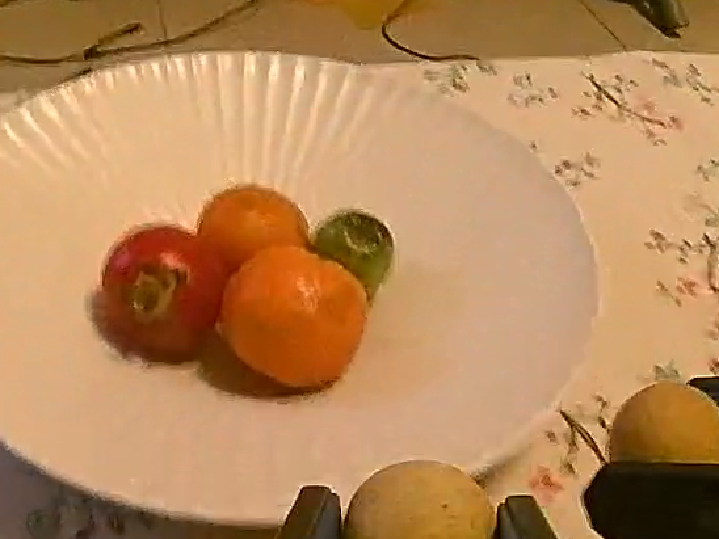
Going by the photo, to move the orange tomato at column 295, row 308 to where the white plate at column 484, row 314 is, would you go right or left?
Right.
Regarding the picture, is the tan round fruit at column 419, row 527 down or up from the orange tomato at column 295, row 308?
Down.
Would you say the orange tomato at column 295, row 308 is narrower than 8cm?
Yes.
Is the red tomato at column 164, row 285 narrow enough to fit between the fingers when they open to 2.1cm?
No.
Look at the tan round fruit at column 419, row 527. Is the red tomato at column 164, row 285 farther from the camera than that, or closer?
Farther.
